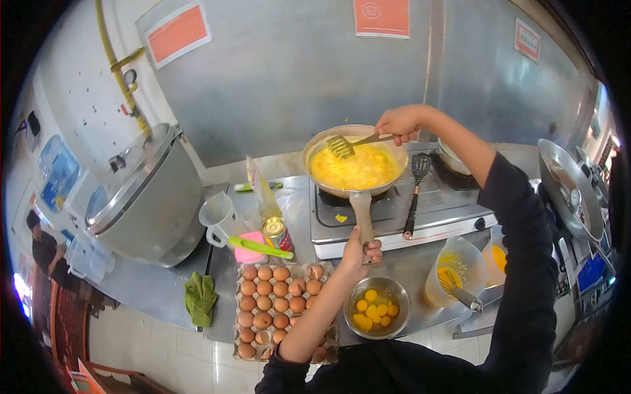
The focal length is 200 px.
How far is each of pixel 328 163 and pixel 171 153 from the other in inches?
19.24

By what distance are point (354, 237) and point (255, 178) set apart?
36.4cm

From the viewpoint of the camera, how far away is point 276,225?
545mm

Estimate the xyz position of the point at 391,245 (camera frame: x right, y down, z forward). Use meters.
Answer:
(0.227, 0.130, 0.569)

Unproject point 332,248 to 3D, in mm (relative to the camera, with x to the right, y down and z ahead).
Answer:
(47, 127, 554)

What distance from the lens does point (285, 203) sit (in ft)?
2.610

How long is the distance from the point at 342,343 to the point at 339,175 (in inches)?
19.89

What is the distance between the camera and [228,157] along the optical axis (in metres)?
0.985

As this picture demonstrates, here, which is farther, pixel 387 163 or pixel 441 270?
pixel 387 163

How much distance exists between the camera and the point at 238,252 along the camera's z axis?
1.916 ft

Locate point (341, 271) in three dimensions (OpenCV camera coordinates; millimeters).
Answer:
(44, 118, 331)

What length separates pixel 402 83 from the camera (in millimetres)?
710

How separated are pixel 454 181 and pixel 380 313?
504 millimetres

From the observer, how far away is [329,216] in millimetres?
574

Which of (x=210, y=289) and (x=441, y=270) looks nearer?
(x=441, y=270)

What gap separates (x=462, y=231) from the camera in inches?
21.46

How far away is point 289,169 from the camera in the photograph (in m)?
0.998

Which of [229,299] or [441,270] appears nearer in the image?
[441,270]

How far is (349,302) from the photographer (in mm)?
472

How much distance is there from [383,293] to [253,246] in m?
0.401

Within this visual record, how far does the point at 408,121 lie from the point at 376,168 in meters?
0.333
